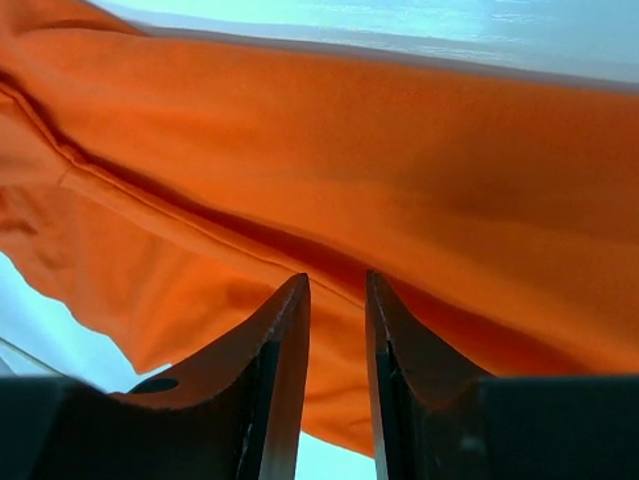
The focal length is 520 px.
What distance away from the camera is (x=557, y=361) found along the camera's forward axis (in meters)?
0.179

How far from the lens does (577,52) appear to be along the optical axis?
11.9 cm

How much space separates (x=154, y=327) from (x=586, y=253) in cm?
24.7

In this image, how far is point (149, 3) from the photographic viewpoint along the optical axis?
0.187 meters

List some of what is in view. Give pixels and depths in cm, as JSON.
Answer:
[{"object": "orange t-shirt", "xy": [460, 170], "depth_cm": 15.3}]

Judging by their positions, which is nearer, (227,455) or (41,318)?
(227,455)

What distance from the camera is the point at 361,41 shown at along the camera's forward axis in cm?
14.9

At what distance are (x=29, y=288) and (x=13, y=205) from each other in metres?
0.166

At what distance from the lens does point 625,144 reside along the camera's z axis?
0.123 meters

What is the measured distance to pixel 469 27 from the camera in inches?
5.10

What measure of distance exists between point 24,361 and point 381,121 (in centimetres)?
72.7

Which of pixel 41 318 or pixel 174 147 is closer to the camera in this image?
pixel 174 147

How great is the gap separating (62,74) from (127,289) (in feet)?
0.479

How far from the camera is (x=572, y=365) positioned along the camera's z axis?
176 millimetres

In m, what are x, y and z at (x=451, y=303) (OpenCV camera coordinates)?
(0.048, 0.023, 0.189)

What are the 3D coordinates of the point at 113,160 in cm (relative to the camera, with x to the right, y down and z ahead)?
(-9.4, -3.7, 24.3)

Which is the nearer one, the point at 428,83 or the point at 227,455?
the point at 227,455

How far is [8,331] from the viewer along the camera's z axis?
68.3cm
